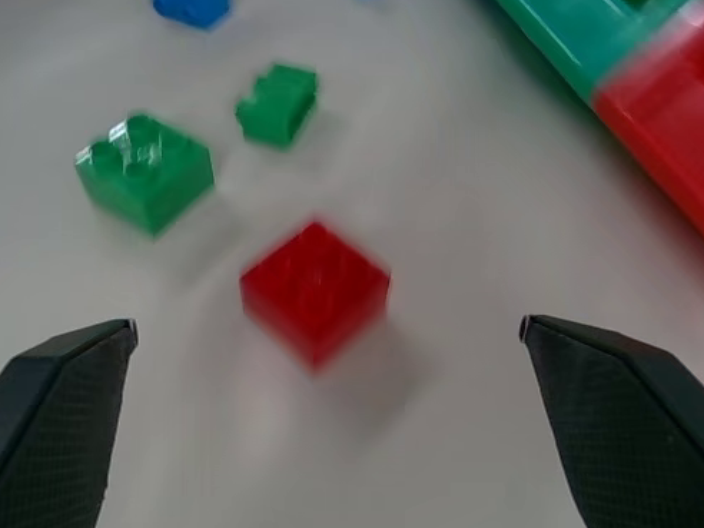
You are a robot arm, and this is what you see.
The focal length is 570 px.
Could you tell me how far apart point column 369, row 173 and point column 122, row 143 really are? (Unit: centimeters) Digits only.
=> 8.8
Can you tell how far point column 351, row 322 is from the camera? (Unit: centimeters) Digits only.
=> 16.1
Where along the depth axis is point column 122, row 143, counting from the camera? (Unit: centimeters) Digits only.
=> 18.8
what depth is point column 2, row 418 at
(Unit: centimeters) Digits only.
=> 6.0
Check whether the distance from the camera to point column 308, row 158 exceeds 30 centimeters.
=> no
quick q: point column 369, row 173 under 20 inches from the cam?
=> yes
